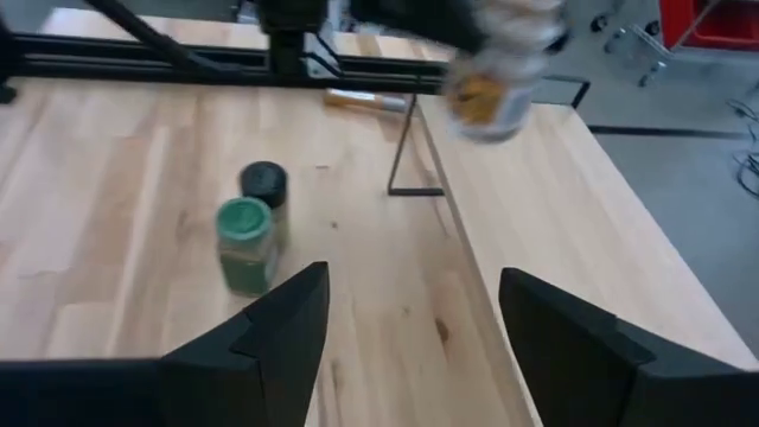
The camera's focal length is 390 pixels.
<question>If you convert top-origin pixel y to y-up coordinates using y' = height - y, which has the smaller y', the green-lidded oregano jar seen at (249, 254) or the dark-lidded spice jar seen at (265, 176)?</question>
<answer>the green-lidded oregano jar</answer>
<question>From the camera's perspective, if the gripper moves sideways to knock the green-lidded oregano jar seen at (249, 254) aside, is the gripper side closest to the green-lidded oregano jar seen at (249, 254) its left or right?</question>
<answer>left</answer>
